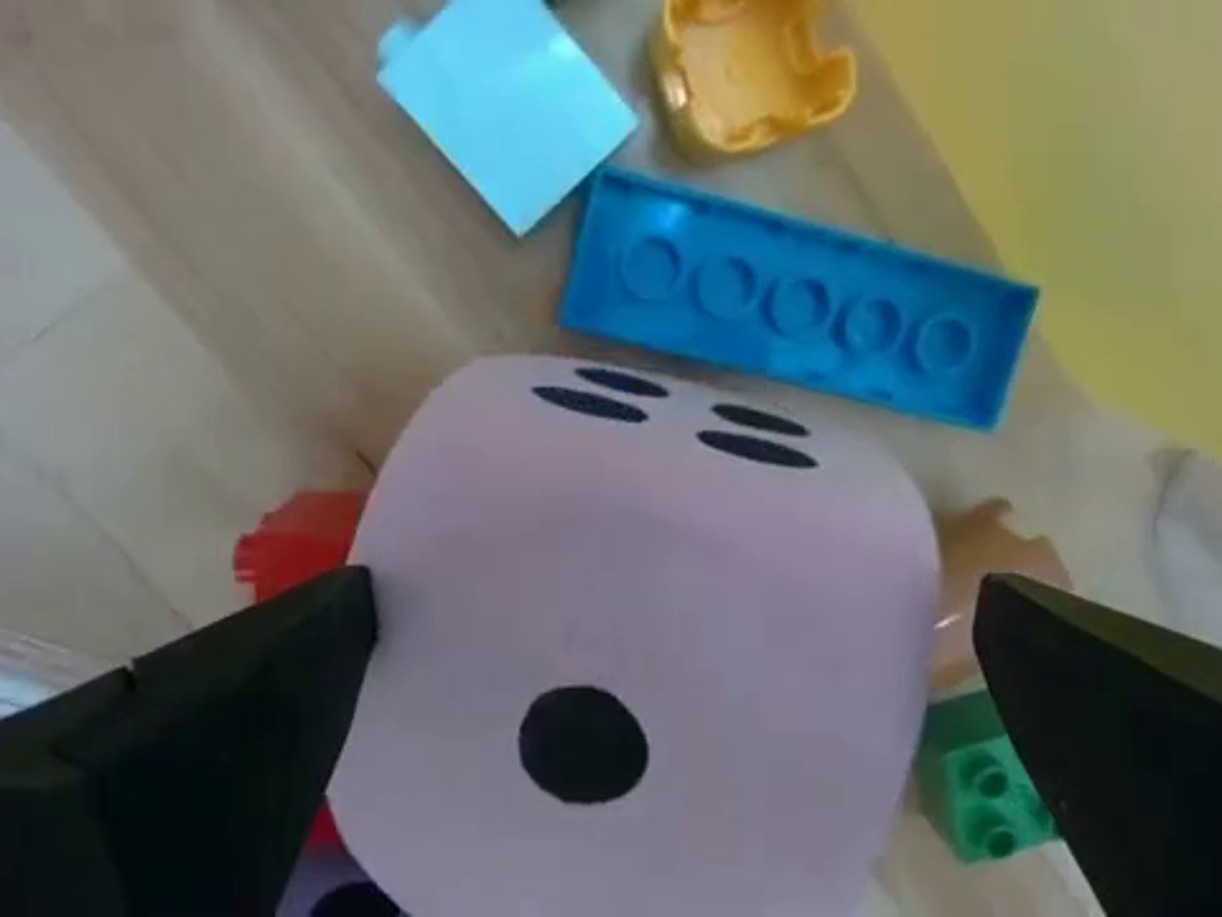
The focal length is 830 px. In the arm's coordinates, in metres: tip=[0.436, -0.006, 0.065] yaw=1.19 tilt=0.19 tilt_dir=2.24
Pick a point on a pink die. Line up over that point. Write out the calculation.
Pink die: at (640, 648)
Where the gripper would land: (683, 604)
Offset right in the picture: about -0.007 m
Offset up in the picture: about -0.004 m
Picture right, in the arm's axes = (cos(yaw), sin(yaw)) = (cos(1.19), sin(1.19)) = (0.372, 0.928)
Picture up, in the arm's axes = (-sin(yaw), cos(yaw)) = (-0.928, 0.372)
Move = offset right * picture right + offset up * picture up = -0.007 * (0.372, 0.928) + (-0.004) * (-0.928, 0.372) = (0.001, -0.008) m
Goal = tip + move = (0.436, -0.006) + (0.001, -0.008) = (0.437, -0.014) m
Length of the move = sqrt(0.001^2 + (-0.008)^2) = 0.008 m
Already lined up (within 0.02 m)? 0.008 < 0.02, so yes
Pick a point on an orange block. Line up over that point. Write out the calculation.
Orange block: at (754, 62)
Where the gripper would land: (683, 604)
Offset right in the picture: about 0.021 m
Offset up in the picture: about 0.082 m
Picture right, in the arm's axes = (cos(yaw), sin(yaw)) = (cos(1.19), sin(1.19)) = (0.372, 0.928)
Picture up, in the arm's axes = (-sin(yaw), cos(yaw)) = (-0.928, 0.372)
Move = offset right * picture right + offset up * picture up = 0.021 * (0.372, 0.928) + 0.082 * (-0.928, 0.372) = (-0.068, 0.050) m
Goal = tip + move = (0.436, -0.006) + (-0.068, 0.050) = (0.368, 0.044) m
Length of the move = sqrt((-0.068)^2 + 0.050^2) = 0.084 m
Already lined up (within 0.02 m)? 0.084 >= 0.02, so no
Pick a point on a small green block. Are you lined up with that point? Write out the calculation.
Small green block: at (983, 790)
Where the gripper would land: (683, 604)
Offset right in the picture: about 0.081 m
Offset up in the picture: about -0.069 m
Picture right, in the arm's axes = (cos(yaw), sin(yaw)) = (cos(1.19), sin(1.19)) = (0.372, 0.928)
Picture up, in the arm's axes = (-sin(yaw), cos(yaw)) = (-0.928, 0.372)
Move = offset right * picture right + offset up * picture up = 0.081 * (0.372, 0.928) + (-0.069) * (-0.928, 0.372) = (0.094, 0.050) m
Goal = tip + move = (0.436, -0.006) + (0.094, 0.050) = (0.530, 0.044) m
Length of the move = sqrt(0.094^2 + 0.050^2) = 0.106 m
Lined up (within 0.02 m)? 0.106 >= 0.02, so no
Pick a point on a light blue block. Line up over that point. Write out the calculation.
Light blue block: at (507, 108)
Where the gripper would land: (683, 604)
Offset right in the picture: about -0.023 m
Offset up in the picture: about 0.073 m
Picture right, in the arm's axes = (cos(yaw), sin(yaw)) = (cos(1.19), sin(1.19)) = (0.372, 0.928)
Picture up, in the arm's axes = (-sin(yaw), cos(yaw)) = (-0.928, 0.372)
Move = offset right * picture right + offset up * picture up = -0.023 * (0.372, 0.928) + 0.073 * (-0.928, 0.372) = (-0.076, 0.006) m
Goal = tip + move = (0.436, -0.006) + (-0.076, 0.006) = (0.360, 0.000) m
Length of the move = sqrt((-0.076)^2 + 0.006^2) = 0.076 m
Already lined up (within 0.02 m)? 0.076 >= 0.02, so no
